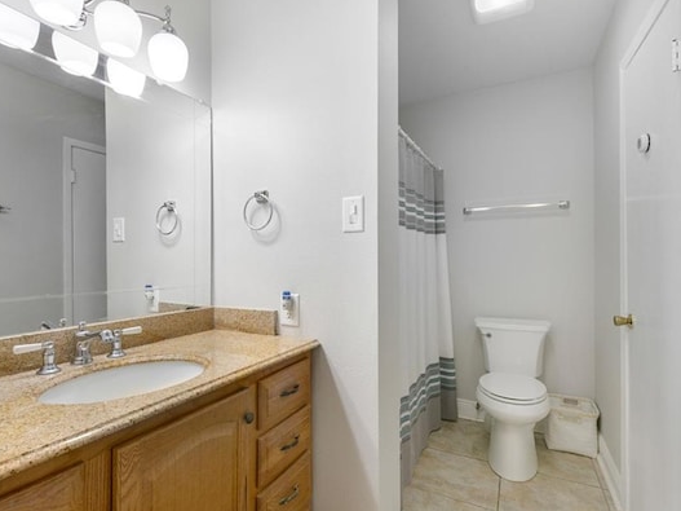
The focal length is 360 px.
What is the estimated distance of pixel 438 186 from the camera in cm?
260

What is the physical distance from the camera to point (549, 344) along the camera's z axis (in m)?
2.53

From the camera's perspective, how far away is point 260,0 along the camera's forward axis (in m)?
1.53

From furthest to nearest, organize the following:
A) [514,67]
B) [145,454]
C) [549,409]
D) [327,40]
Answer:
[514,67]
[549,409]
[327,40]
[145,454]

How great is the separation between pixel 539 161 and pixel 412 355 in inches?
66.1

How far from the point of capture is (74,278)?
1179 millimetres

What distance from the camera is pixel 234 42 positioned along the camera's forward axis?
1595 millimetres

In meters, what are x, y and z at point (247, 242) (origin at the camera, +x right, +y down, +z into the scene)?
(-0.41, -0.06, 1.54)

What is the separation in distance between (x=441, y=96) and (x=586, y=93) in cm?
94

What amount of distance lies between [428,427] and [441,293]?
0.87 meters

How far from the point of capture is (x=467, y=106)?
279 cm

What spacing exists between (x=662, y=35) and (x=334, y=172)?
1.22 metres

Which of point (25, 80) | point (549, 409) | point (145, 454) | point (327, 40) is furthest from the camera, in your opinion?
point (549, 409)

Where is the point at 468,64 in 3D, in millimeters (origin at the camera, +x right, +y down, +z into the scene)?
(834, -1257, 2429)

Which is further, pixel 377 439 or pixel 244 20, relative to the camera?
pixel 244 20

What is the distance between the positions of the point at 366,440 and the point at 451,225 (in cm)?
191

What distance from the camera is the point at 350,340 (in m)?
1.33

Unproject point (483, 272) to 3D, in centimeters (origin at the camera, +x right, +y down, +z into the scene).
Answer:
(104, 13, 270)

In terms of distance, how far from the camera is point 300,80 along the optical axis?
4.70ft

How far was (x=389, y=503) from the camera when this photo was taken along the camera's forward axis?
139cm

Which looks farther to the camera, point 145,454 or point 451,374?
point 451,374

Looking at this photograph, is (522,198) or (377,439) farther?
(522,198)

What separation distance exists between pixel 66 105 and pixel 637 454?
252 cm
